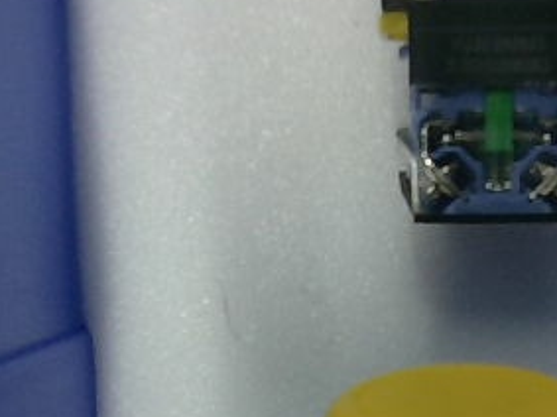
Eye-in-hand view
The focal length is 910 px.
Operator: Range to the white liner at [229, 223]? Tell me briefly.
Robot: Estimated at 20.2 cm.
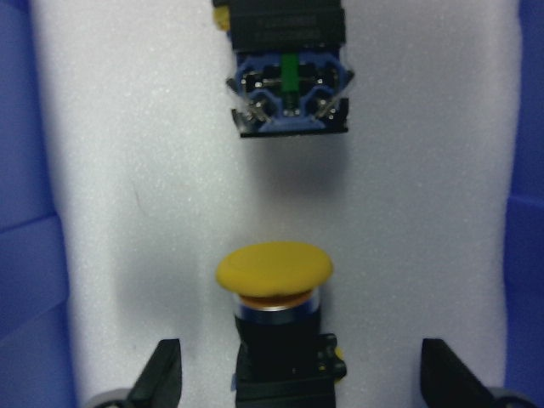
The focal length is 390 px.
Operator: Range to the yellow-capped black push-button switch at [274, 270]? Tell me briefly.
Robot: Estimated at 12.9 cm.
